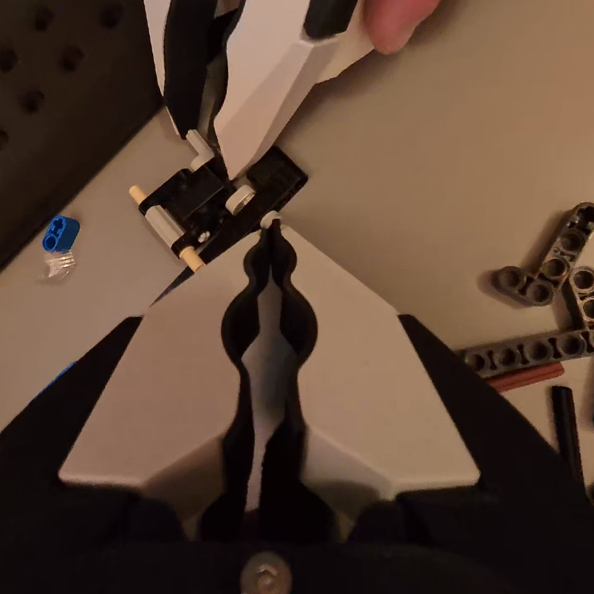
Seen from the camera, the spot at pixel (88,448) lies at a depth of 67 millimetres.
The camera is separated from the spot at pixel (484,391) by 81 millimetres.
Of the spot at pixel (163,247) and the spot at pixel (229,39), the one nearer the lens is the spot at pixel (229,39).
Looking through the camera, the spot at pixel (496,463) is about 70 millimetres away.
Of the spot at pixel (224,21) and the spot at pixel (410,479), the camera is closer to the spot at pixel (410,479).
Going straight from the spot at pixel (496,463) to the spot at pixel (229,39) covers 111 millimetres.
